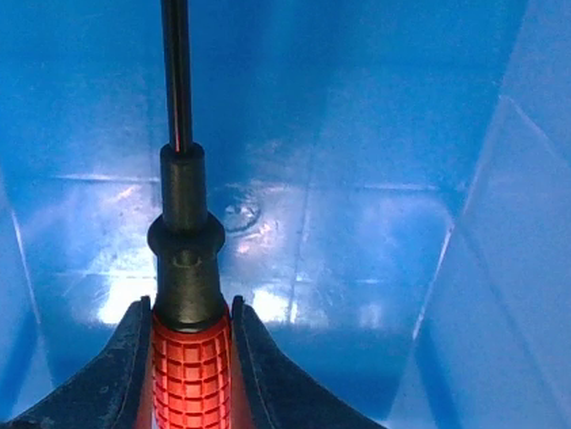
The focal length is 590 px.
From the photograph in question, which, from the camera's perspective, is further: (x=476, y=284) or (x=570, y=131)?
(x=476, y=284)

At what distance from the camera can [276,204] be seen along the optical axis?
0.163 meters

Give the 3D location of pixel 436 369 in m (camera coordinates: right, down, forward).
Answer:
(0.045, 0.048, 0.185)

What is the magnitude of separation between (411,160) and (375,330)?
62mm

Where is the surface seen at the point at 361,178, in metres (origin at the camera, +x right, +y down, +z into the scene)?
(0.019, -0.009, 0.161)

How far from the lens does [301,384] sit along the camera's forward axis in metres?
0.093

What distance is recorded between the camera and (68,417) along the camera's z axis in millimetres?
73

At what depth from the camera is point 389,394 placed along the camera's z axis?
21.2cm

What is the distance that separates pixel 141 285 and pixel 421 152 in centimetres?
8.8

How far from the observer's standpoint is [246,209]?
163 millimetres

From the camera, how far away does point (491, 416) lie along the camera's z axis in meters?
0.154

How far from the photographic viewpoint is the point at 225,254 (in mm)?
171

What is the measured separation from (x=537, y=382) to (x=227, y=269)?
8.5 centimetres

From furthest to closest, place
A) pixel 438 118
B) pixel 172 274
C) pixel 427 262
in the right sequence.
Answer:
pixel 427 262 > pixel 438 118 > pixel 172 274

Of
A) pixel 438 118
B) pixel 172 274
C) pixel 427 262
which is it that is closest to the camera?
pixel 172 274

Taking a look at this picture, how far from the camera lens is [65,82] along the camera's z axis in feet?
0.447

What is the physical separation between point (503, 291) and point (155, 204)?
0.091 m

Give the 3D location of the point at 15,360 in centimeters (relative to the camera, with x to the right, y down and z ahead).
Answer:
(-7.9, 4.3, 16.0)

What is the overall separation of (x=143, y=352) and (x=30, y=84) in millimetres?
74

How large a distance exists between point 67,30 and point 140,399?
0.289 feet

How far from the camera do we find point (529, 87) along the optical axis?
0.139 metres

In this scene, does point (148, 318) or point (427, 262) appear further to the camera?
point (427, 262)

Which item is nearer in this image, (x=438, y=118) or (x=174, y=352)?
(x=174, y=352)
